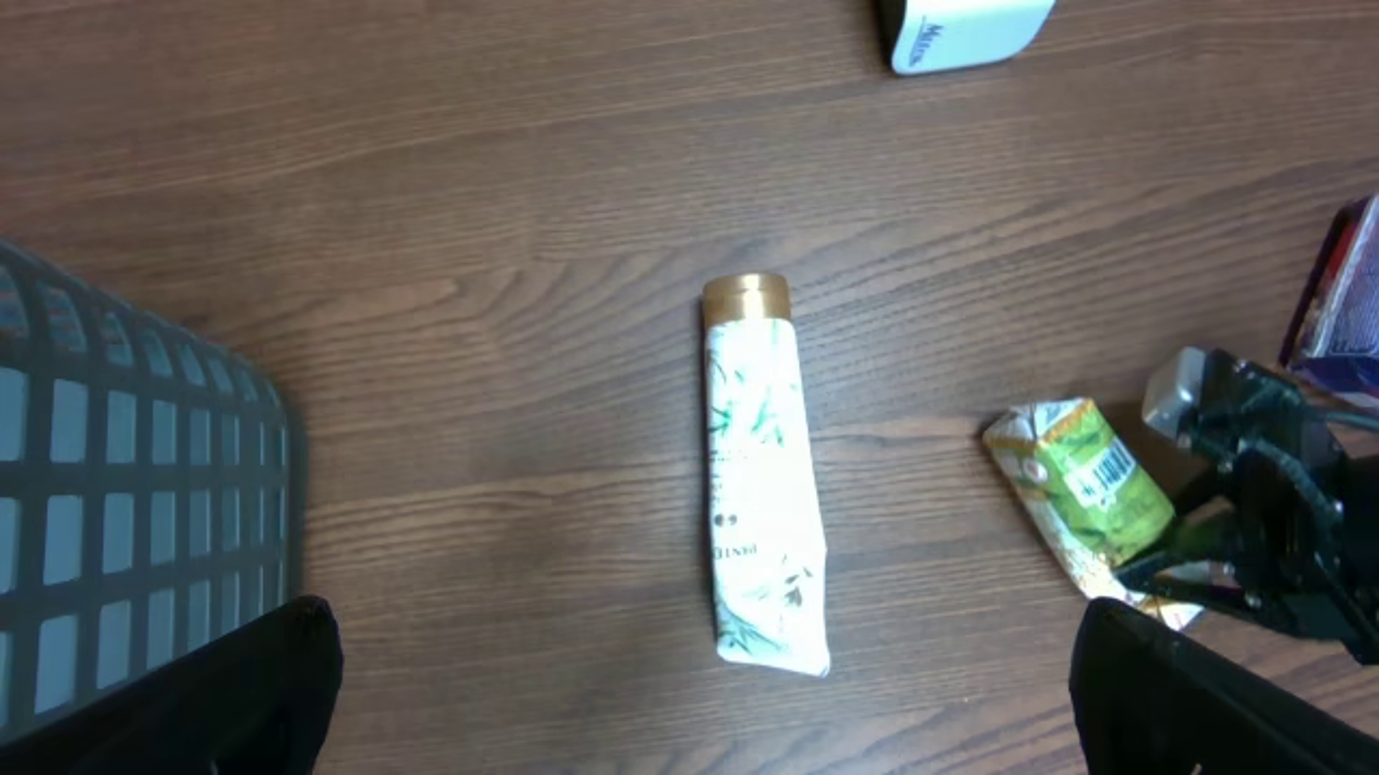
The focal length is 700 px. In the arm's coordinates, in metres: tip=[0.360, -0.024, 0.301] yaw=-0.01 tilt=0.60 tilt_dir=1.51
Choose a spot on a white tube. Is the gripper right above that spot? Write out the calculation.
White tube: pixel (763, 498)
Where the gripper would land: (672, 527)
Gap right in the picture ≈ 0.046 m
Gap up in the picture ≈ 0.016 m
Picture right, in the arm's axes = (cos(yaw), sin(yaw)) = (cos(-0.01), sin(-0.01)) = (1.000, -0.010)
Picture up, in the arm's axes = (-sin(yaw), cos(yaw)) = (0.010, 1.000)
Move = gap right × picture right + gap up × picture up = 0.046 × (1.000, -0.010) + 0.016 × (0.010, 1.000) = (0.046, 0.016) m
Goal = tip + move = (0.360, -0.024) + (0.046, 0.016) = (0.406, -0.008) m
Distance to move = √(0.046² + 0.016²) = 0.049 m
Lined up (within 0.02 m)? 0.049 ≥ 0.02, so no
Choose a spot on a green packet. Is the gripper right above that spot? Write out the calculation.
Green packet: pixel (1099, 506)
Where the gripper would land: (672, 527)
Gap right in the picture ≈ 0.213 m
Gap up in the picture ≈ 0.013 m
Picture right, in the arm's axes = (cos(yaw), sin(yaw)) = (cos(-0.01), sin(-0.01)) = (1.000, -0.010)
Picture up, in the arm's axes = (-sin(yaw), cos(yaw)) = (0.010, 1.000)
Move = gap right × picture right + gap up × picture up = 0.213 × (1.000, -0.010) + 0.013 × (0.010, 1.000) = (0.213, 0.011) m
Goal = tip + move = (0.360, -0.024) + (0.213, 0.011) = (0.573, -0.013) m
Distance to move = √(0.213² + 0.011²) = 0.213 m
Lined up (within 0.02 m)? 0.213 ≥ 0.02, so no
